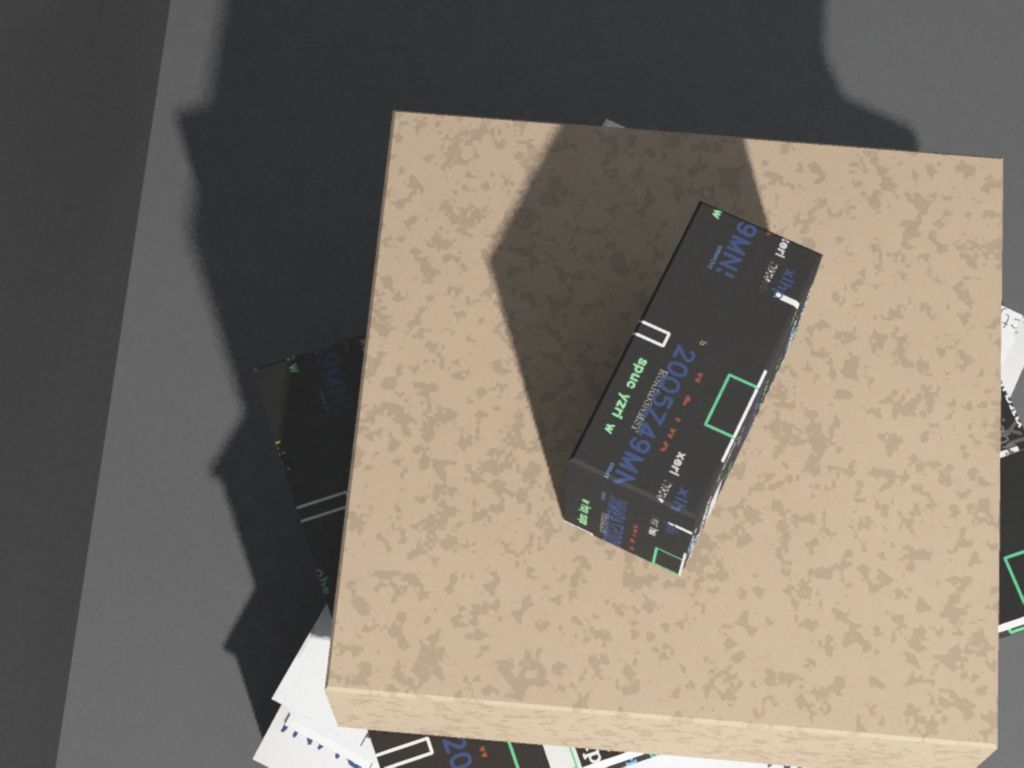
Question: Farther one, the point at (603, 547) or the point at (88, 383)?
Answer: Looks like the point at (88, 383).

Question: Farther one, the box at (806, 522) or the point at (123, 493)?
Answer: Looks like the point at (123, 493).

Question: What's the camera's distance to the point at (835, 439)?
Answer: Around 50 cm.

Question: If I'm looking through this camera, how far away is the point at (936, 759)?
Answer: Roughly 50 cm from the viewpoint.

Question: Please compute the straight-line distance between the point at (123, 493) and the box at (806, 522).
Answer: Straight line: 23 cm.

